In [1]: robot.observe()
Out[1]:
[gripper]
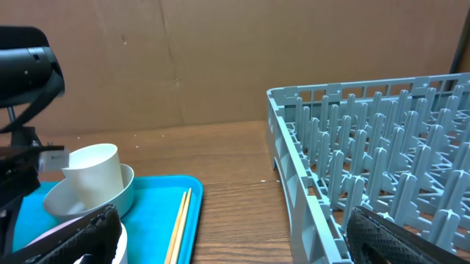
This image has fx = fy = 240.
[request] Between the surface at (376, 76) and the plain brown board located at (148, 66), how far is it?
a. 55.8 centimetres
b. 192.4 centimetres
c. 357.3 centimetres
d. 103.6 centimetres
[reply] a
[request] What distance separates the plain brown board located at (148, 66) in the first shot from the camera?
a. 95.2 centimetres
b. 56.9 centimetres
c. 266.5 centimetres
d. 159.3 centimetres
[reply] b
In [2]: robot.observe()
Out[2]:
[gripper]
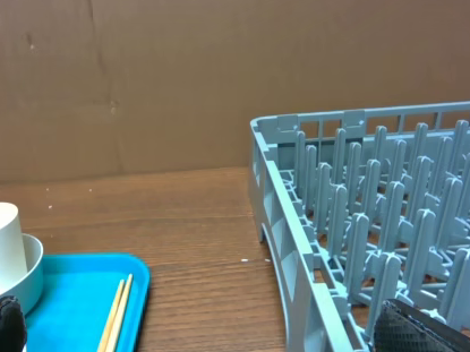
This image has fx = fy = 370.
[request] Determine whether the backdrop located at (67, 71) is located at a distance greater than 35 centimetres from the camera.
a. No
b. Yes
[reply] b
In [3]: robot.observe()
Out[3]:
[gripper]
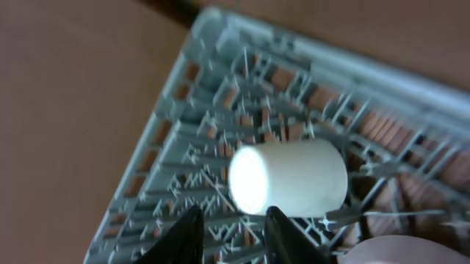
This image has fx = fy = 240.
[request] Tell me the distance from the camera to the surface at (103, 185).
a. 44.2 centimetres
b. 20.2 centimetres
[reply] a
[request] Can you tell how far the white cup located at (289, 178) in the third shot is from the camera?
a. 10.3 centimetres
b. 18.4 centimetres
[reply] b
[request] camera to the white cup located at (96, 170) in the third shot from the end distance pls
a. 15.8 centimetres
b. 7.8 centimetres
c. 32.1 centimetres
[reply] c
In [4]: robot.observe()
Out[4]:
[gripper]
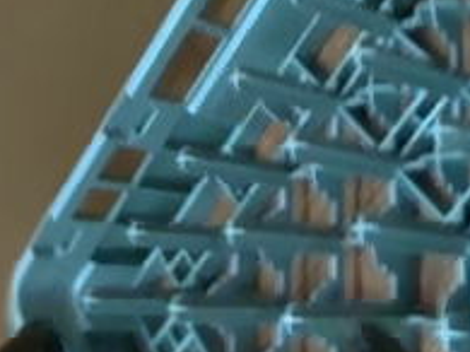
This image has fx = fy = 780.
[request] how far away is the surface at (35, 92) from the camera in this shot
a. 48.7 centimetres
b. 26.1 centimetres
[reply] a
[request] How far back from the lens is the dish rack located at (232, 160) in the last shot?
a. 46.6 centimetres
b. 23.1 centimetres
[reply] a
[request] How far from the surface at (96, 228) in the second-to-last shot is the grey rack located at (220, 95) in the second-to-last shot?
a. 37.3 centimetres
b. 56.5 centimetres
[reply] a
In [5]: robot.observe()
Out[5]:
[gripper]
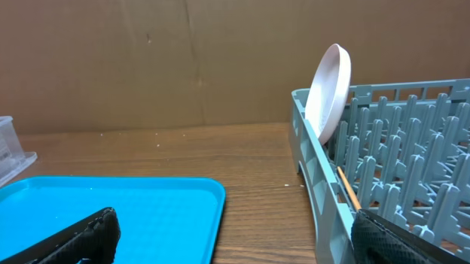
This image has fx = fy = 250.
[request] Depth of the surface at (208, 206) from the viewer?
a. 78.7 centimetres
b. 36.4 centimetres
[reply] b
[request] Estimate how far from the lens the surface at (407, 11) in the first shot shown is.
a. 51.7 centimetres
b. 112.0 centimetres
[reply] a
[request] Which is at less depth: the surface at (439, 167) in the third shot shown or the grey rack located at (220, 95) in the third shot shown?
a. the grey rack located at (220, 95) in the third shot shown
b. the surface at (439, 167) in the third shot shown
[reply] b
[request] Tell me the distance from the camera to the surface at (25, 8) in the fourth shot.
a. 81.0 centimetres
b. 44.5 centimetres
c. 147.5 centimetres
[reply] b
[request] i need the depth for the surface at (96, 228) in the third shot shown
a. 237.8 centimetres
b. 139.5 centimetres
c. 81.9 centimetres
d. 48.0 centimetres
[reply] d
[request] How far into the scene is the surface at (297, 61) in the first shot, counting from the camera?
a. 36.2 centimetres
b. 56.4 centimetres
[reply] b
